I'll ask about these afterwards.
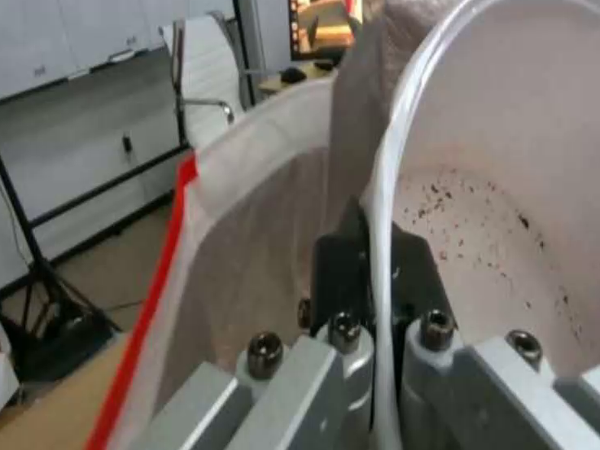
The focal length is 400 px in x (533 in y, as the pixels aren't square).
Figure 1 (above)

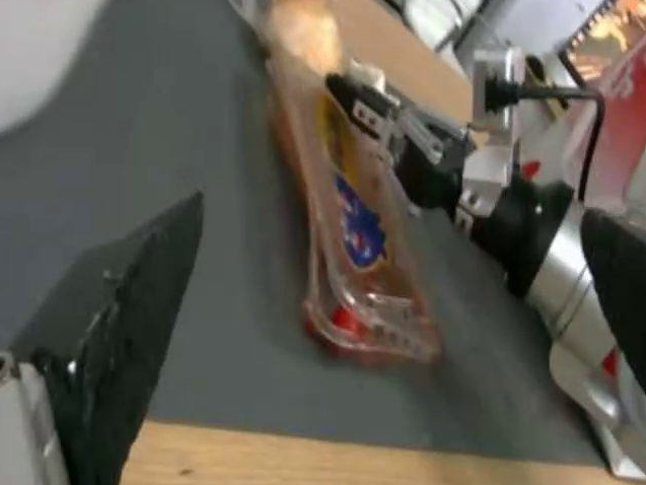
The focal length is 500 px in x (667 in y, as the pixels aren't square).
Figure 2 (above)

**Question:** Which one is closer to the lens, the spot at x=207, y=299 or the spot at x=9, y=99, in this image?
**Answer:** the spot at x=9, y=99

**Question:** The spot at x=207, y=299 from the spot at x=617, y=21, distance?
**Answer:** 65.4 inches

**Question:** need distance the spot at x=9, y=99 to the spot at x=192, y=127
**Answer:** 4.9 inches

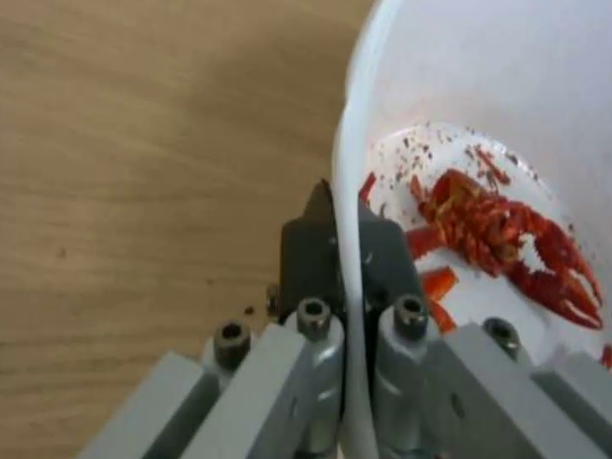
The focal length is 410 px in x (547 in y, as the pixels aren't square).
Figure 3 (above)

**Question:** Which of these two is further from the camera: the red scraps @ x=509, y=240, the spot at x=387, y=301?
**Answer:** the red scraps @ x=509, y=240

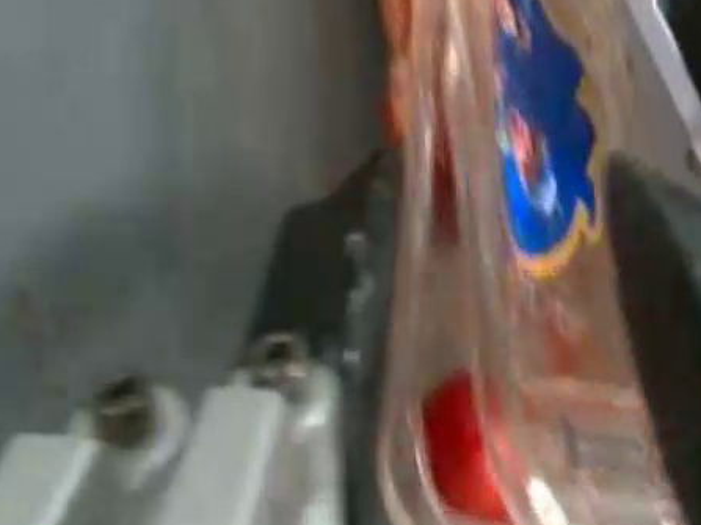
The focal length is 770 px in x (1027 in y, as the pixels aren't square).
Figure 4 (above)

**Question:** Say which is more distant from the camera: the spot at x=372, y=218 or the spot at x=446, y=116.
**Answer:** the spot at x=446, y=116

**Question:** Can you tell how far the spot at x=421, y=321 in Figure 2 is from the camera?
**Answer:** 12.7 inches

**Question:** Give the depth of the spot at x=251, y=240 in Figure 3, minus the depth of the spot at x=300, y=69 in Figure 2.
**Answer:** -8.7 inches

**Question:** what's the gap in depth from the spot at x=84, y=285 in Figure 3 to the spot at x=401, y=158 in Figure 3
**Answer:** 2.4 inches

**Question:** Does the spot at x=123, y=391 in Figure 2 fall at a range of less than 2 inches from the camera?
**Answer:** no

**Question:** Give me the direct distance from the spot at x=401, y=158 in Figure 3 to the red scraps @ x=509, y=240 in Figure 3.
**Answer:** 2.5 inches

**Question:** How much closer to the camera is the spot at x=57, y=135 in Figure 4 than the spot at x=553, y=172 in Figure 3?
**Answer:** 4.7 inches

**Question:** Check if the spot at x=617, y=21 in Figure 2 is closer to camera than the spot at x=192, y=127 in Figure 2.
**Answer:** no

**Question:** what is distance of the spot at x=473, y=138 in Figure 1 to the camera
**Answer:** 8.6 inches

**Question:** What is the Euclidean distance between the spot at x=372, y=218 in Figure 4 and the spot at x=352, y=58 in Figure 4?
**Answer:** 2.7 inches

